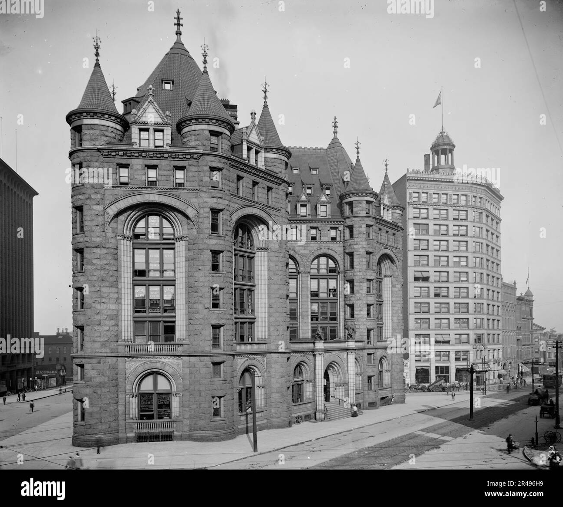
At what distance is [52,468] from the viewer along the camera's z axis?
31403 millimetres

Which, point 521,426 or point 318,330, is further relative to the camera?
point 318,330

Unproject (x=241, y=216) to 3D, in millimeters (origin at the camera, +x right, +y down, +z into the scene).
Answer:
(-3367, -3166, 44006)

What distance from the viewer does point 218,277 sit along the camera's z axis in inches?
1595

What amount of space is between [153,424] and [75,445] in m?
5.65

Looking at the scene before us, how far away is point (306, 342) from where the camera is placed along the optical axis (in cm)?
5187

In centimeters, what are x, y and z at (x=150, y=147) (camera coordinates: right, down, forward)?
(-1013, -822, 4014)

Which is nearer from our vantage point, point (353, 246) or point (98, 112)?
point (98, 112)

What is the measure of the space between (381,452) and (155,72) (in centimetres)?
3746

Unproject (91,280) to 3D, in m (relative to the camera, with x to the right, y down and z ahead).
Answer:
(-14.13, 1.99, 38.45)

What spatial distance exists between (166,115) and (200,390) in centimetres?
2179

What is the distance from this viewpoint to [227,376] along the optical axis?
40.5m

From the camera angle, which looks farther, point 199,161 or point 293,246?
point 293,246

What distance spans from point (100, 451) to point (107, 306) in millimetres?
10098

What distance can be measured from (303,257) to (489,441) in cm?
2665

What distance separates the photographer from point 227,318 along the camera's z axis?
41.0m

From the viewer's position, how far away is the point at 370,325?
5933cm

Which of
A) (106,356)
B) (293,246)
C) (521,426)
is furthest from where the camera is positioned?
(293,246)

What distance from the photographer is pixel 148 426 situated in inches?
1519

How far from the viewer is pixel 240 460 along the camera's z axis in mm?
33592

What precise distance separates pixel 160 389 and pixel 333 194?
3260cm

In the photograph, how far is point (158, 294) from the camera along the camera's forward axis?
40605 mm

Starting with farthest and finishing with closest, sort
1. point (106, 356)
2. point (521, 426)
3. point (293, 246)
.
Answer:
point (293, 246), point (521, 426), point (106, 356)
